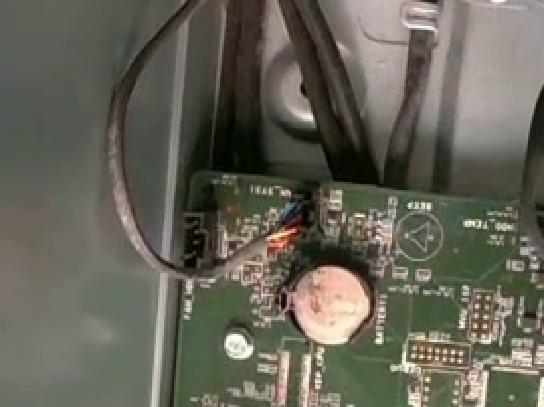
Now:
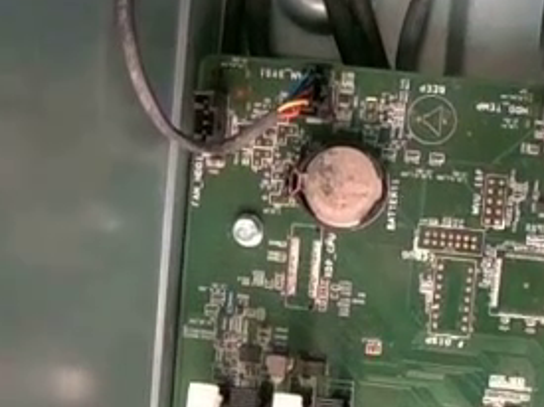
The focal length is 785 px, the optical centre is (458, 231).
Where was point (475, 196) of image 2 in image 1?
[462, 311]
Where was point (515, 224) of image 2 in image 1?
[501, 338]
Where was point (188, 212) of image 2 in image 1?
[180, 325]
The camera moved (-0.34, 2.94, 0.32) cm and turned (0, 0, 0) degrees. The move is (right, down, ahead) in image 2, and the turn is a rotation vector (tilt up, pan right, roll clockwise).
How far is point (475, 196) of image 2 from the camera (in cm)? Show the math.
In image 1: (462, 311)
Lens distortion: small
With the camera's turn undone = (462, 311) rotated by (0, 0, 0) degrees = (462, 311)
Shift in y = 311 - 196 = 115 px
Pixels from centre = 311 - 231 = 80 px
Depth = (focal length * move down - pixels from centre * move ahead) / shift = (785 * 2.94 - 80 * 0.32) / 115 = (2307.9 - 25.6) / 115 = 2282.3 / 115 = 19.8 cm
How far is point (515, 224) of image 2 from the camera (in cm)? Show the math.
In image 1: (501, 338)
Lens distortion: small
With the camera's turn undone = (501, 338) rotated by (0, 0, 0) degrees = (501, 338)
Shift in y = 338 - 224 = 114 px
Pixels from centre = 338 - 231 = 107 px
Depth = (focal length * move down - pixels from centre * move ahead) / shift = (785 * 2.94 - 107 * 0.32) / 114 = (2307.9 - 34.24) / 114 = 2273.66 / 114 = 19.9 cm
